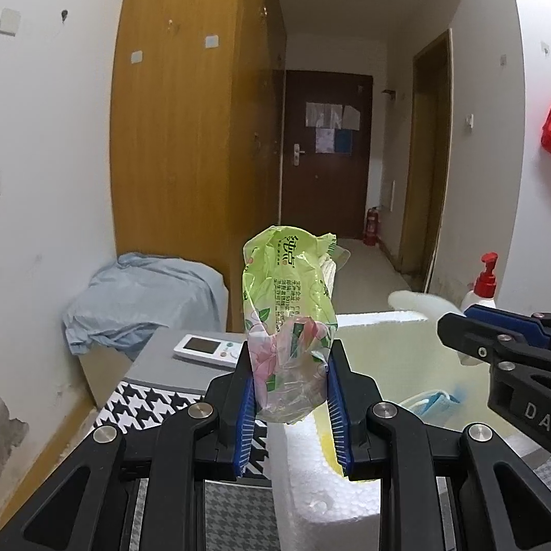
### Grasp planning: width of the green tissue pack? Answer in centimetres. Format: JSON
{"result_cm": 3.4}

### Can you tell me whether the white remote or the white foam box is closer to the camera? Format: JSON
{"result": "white foam box"}

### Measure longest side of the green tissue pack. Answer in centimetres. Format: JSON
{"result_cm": 7.6}

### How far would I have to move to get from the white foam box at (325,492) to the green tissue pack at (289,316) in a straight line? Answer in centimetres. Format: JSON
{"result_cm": 7.9}

